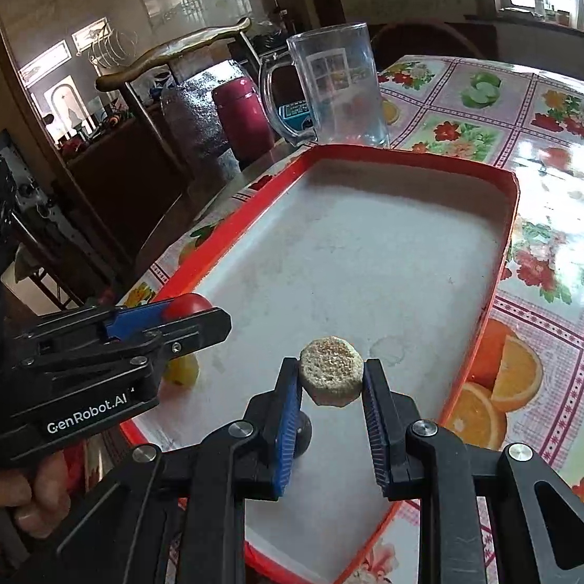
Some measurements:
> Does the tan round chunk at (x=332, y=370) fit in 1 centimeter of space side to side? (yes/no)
No
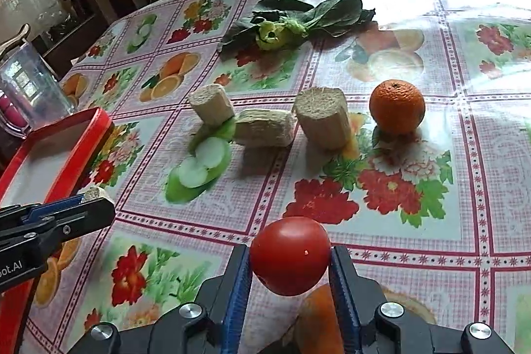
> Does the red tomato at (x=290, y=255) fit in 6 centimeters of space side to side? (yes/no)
Yes
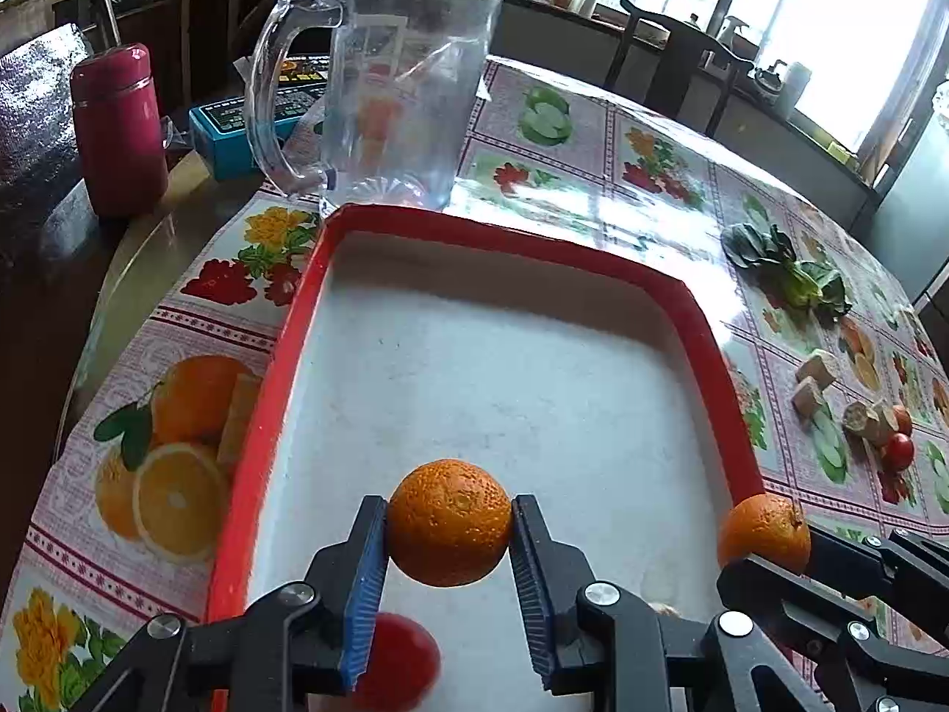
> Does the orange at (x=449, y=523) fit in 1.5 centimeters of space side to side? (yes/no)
No
